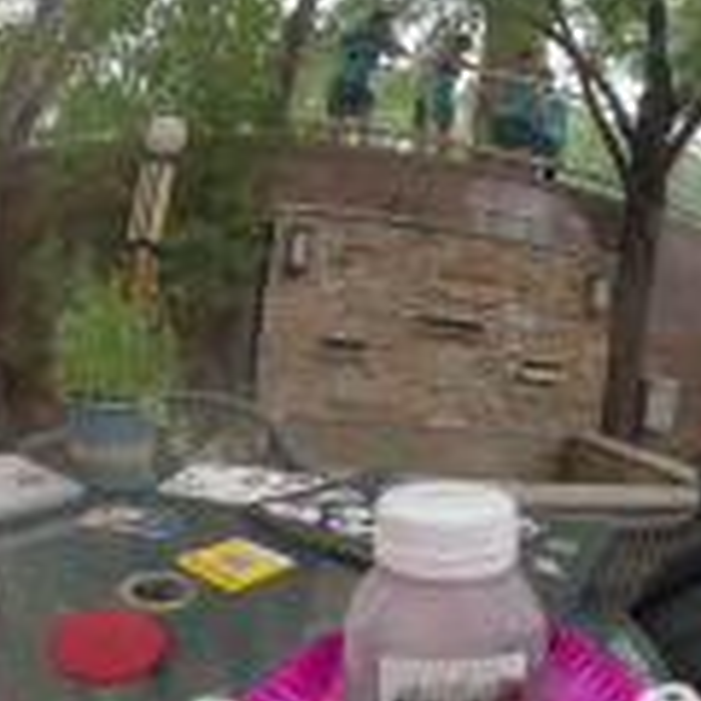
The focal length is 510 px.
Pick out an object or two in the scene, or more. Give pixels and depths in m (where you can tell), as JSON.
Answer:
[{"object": "red lid", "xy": [102, 645], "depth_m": 0.262}, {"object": "glass bench", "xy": [20, 592]}]

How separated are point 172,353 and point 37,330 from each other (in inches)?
110.72

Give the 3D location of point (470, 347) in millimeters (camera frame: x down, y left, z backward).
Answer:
(-30, -809, -3420)

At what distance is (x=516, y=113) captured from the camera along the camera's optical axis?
362.1 cm

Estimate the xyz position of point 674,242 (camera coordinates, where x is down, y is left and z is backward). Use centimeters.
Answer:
(-98.2, -256.6, -349.5)

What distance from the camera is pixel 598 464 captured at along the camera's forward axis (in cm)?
316.7

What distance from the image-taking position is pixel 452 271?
11.152ft

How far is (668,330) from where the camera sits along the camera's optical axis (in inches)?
139.26

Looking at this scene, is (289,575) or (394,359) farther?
(394,359)

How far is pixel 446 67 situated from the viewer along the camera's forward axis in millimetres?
3539

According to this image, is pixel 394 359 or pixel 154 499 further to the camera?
pixel 394 359

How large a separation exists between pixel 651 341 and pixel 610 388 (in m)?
0.520

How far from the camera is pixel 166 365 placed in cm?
64.3

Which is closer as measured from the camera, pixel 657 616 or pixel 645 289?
pixel 657 616

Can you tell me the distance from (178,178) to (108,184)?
482 millimetres

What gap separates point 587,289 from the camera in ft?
11.686

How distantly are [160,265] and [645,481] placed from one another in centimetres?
306.1

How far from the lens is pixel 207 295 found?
282.3 centimetres
